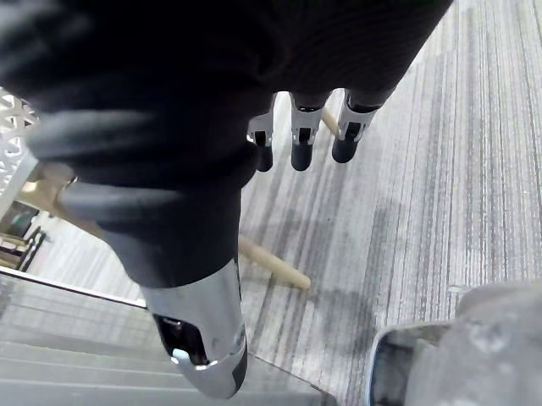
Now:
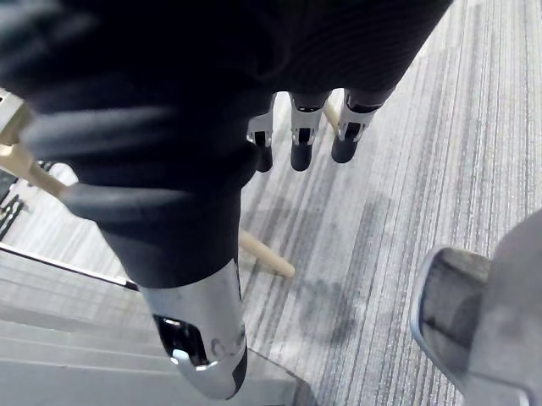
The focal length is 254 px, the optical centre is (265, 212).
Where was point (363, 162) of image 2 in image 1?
[370, 170]
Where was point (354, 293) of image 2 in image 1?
[373, 301]
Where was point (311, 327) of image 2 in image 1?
[332, 339]
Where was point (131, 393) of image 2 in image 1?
out of view
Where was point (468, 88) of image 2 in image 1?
[468, 89]
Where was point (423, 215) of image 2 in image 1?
[436, 217]
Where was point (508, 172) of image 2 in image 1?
[517, 167]
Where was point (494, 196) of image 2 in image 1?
[506, 193]
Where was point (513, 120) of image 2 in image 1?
[517, 116]
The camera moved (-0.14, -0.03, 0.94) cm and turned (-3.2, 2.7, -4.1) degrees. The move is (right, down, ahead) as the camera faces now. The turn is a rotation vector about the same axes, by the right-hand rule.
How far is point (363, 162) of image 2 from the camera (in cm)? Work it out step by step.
Same point in image 1: (370, 170)
Lens distortion: small
Without the rotation = (370, 170) rotated by (3.2, -2.7, 4.1) degrees = (360, 163)
Parallax in x = 360 − 363 = -3 px, too small to triangulate
Estimated depth ≈ 47.8 cm
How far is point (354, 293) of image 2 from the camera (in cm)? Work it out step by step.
Same point in image 1: (373, 301)
Lens distortion: small
Without the rotation = (373, 301) rotated by (3.2, -2.7, 4.1) degrees = (351, 291)
Parallax in x = 351 − 354 = -3 px, too small to triangulate
Estimated depth ≈ 38.0 cm
